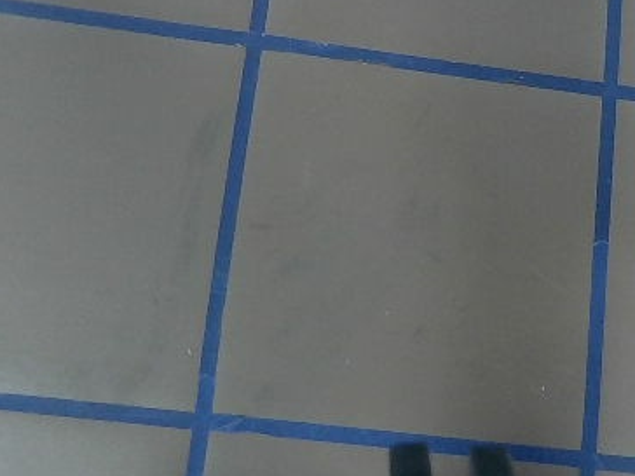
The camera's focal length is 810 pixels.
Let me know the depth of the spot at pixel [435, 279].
50.4 centimeters.

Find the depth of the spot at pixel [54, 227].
50.7 centimeters.

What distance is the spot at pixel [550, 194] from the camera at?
51.0 centimeters.

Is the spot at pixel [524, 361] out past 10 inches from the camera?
Yes.

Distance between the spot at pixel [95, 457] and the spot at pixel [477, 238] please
26.4 centimeters.

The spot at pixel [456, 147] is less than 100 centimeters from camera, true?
Yes.

